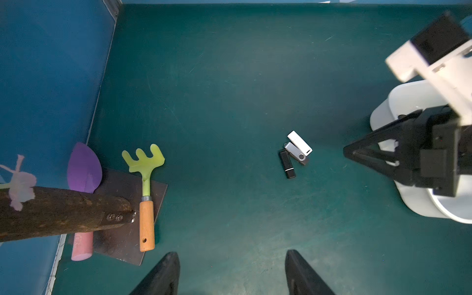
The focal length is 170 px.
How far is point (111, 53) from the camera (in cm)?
41.2
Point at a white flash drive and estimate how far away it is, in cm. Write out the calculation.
Position in the image: (294, 137)
Edges: (290, 133), (309, 153)
Size in pixels = sqrt((309 - 290)**2 + (153 - 133)**2) = 28 px
True size ~ 5.5 cm
Distance = focal length * true size / size in pixels = 170 * 5.5 / 28 = 33.4 cm
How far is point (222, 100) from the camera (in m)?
0.377
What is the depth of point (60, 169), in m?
0.313
